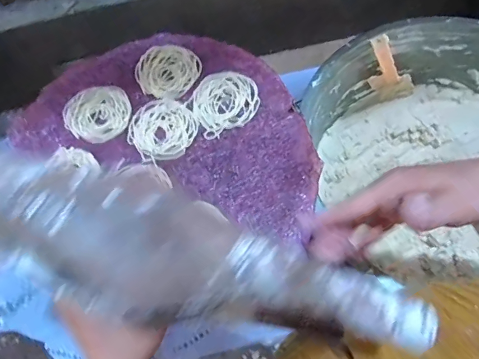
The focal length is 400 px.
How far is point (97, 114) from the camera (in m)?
0.493
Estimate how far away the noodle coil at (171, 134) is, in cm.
48.9
